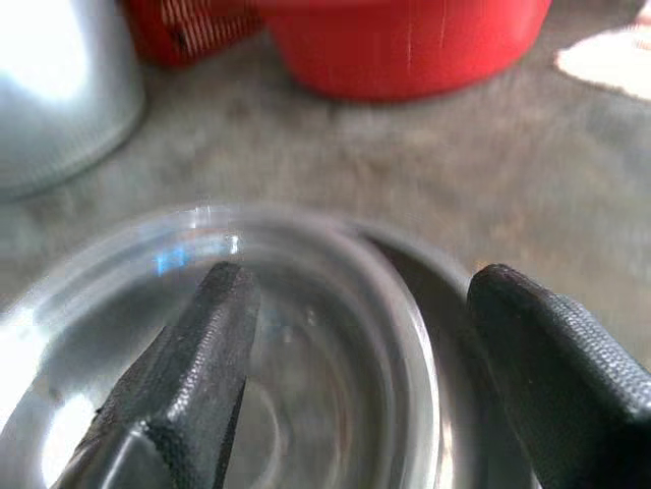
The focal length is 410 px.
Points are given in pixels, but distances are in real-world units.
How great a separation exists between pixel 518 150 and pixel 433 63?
0.255 feet

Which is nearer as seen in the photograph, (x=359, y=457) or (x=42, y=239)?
(x=359, y=457)

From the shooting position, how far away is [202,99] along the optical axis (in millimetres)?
378

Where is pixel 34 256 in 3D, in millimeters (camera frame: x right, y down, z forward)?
(-186, 10, 263)

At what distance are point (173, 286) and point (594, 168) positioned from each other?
0.762 ft

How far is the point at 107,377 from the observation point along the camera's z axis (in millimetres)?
162

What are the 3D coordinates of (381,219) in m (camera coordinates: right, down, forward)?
(0.032, -0.011, 0.231)

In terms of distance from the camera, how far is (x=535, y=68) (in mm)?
316

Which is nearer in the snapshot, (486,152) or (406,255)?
(406,255)

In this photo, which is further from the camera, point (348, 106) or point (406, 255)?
point (348, 106)

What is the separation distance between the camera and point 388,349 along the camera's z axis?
120 mm

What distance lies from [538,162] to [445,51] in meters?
0.090

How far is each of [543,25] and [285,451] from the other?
396 millimetres

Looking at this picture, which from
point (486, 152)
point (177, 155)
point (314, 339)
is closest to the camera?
point (314, 339)

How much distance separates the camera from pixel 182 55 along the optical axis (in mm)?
435

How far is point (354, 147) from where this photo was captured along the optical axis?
0.284 meters

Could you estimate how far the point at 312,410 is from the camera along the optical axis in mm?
161

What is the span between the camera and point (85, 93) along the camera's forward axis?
297 millimetres

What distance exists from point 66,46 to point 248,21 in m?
0.236

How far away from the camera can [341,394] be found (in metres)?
0.162

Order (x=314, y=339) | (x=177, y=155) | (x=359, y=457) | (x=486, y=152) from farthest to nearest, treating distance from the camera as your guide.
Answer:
(x=177, y=155) → (x=486, y=152) → (x=314, y=339) → (x=359, y=457)

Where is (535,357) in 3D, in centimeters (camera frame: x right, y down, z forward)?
(3.7, 2.1, 7.3)

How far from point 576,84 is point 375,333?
0.894ft
